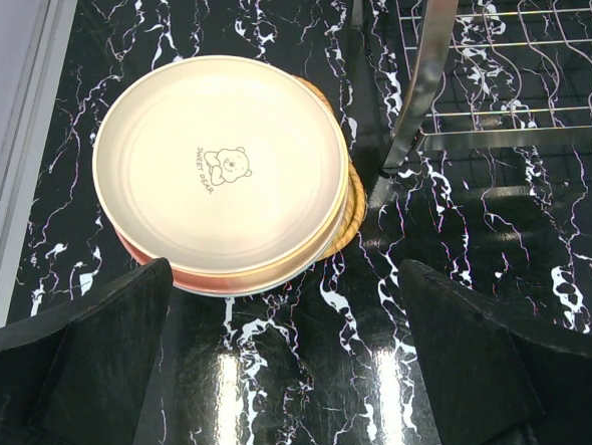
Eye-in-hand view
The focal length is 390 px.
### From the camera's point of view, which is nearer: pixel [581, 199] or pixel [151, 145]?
Pixel [151, 145].

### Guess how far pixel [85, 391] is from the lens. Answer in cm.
Roughly 8.7 cm.

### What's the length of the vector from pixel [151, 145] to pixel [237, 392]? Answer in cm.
Roughly 22.6 cm.

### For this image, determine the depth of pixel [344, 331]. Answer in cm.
Roughly 36.0 cm.

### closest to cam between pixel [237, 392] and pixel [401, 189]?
Pixel [237, 392].

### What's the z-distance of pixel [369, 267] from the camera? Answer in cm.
Roughly 37.8 cm.

